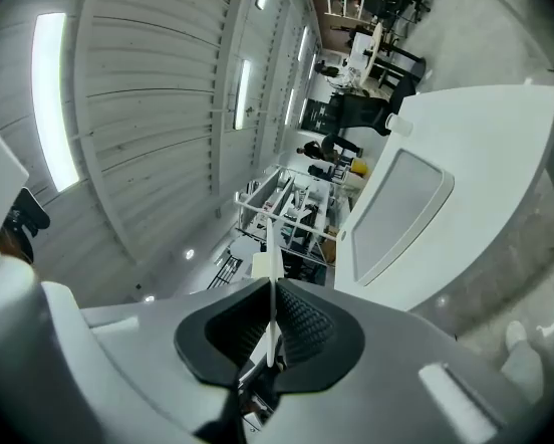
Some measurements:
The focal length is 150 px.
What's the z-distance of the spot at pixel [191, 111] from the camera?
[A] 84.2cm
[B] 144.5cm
B
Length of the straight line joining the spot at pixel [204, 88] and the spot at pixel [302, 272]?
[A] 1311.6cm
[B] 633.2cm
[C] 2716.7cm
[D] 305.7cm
D
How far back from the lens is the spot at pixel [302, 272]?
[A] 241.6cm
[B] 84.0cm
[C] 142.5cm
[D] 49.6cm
A
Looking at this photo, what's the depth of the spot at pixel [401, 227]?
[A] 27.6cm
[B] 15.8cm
A
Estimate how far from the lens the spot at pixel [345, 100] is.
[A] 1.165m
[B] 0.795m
A
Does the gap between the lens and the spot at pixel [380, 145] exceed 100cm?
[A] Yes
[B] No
A
